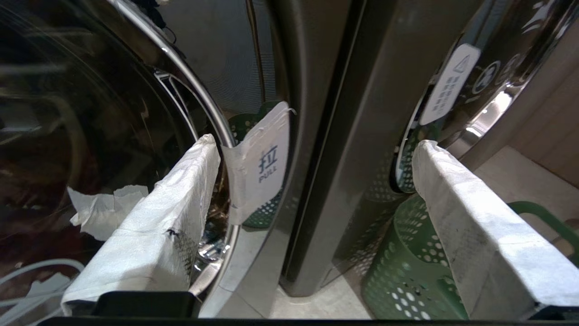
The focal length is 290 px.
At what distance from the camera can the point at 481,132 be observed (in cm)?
56.3

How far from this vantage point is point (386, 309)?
598 millimetres

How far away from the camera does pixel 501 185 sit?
1118mm
